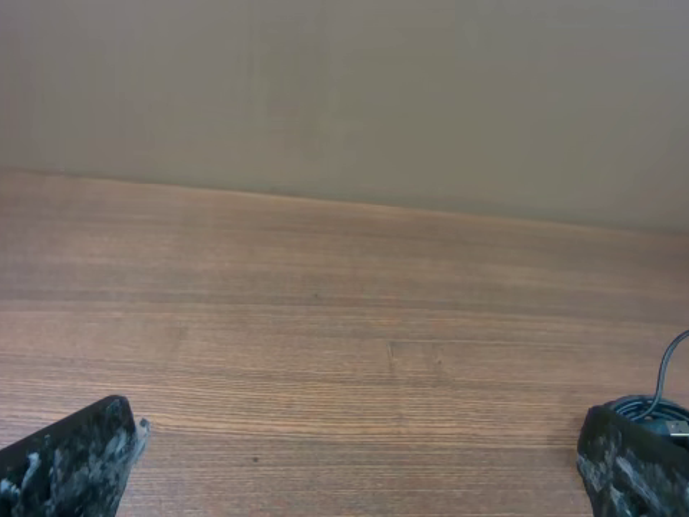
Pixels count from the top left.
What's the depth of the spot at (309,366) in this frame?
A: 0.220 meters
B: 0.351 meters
B
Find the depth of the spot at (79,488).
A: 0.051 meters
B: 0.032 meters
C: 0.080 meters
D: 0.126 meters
C
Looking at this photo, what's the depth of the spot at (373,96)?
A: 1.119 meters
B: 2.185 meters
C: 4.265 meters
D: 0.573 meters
D
